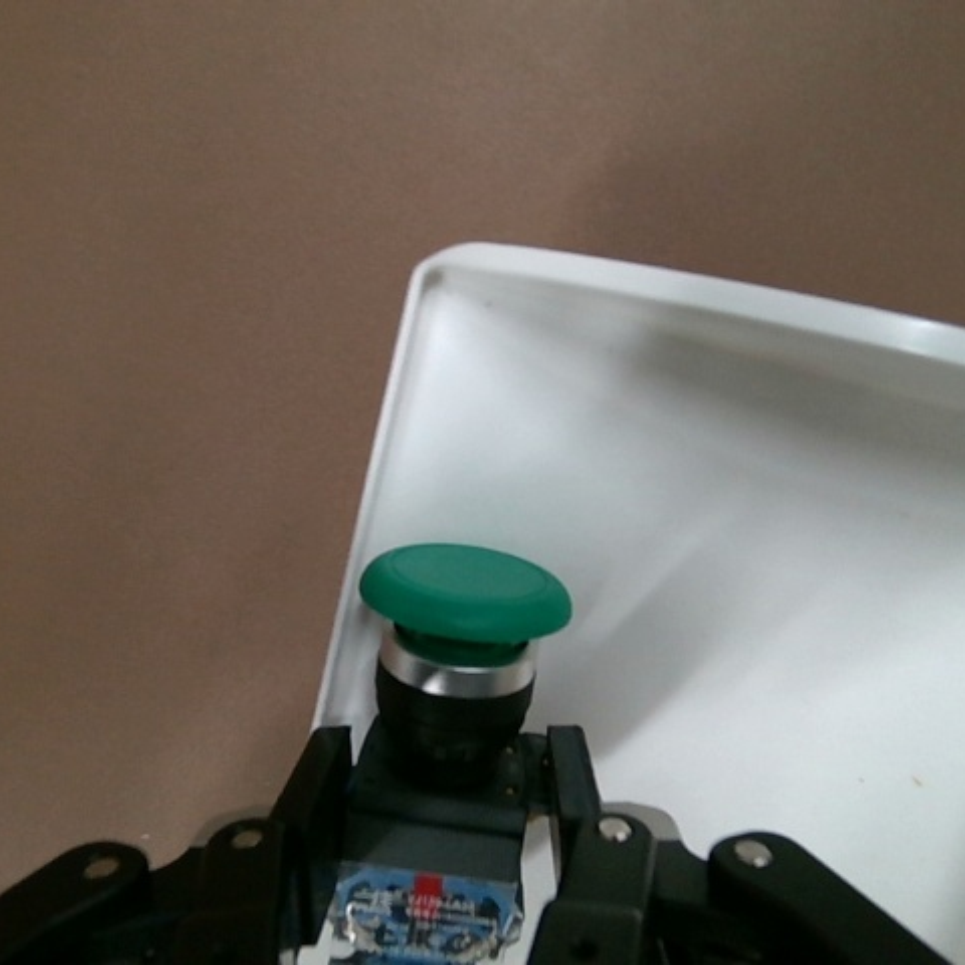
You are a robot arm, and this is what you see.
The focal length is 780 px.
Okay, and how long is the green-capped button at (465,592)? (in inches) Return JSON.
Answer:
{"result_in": 1.4}
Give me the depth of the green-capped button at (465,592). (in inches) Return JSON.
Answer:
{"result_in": 5.1}
